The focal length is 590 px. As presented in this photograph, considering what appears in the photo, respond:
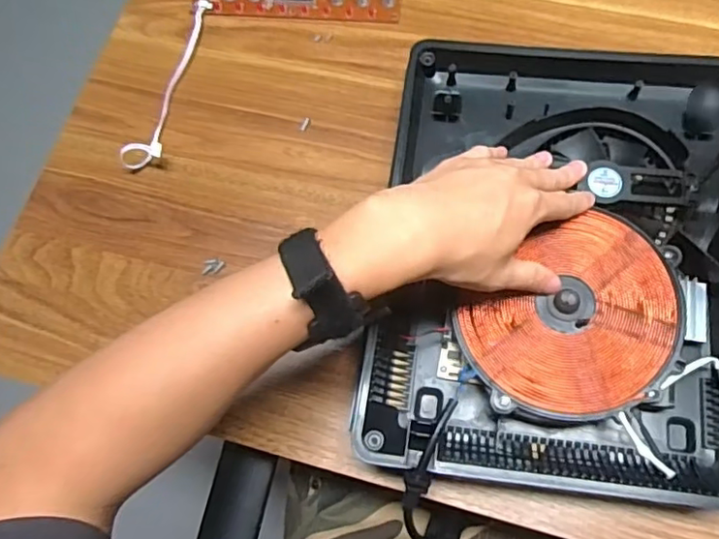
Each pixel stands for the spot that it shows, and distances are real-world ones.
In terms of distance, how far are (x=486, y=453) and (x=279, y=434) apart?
15.9cm

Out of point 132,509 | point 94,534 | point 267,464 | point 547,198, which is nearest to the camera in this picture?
point 94,534

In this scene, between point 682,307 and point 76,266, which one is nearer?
point 682,307

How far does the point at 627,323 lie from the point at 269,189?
0.312 meters

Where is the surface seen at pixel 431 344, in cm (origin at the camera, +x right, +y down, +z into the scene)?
(5.5, 5.7, 44.3)

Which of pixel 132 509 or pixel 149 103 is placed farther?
pixel 149 103

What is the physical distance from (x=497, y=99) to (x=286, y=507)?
0.460 metres

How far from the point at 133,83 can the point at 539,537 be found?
56.7 centimetres

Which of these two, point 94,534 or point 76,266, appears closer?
point 94,534

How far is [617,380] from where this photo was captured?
1.267ft

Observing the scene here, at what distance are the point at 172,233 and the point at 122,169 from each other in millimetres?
78

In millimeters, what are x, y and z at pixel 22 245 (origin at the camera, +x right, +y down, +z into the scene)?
(-290, -21, 536)

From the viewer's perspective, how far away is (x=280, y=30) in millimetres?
580

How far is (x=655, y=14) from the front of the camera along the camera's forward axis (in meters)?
0.545

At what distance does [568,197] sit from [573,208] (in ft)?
0.036

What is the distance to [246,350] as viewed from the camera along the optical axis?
1.022ft

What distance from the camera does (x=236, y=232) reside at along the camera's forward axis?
0.517 meters

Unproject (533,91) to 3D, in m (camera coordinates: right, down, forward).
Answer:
(0.146, -0.149, 0.491)

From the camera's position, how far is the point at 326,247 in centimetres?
32.9

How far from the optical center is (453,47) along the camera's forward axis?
1.637 ft

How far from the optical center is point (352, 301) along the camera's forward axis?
0.320m

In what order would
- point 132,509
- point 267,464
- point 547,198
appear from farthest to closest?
point 267,464 > point 132,509 > point 547,198

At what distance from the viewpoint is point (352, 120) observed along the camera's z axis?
0.542 m
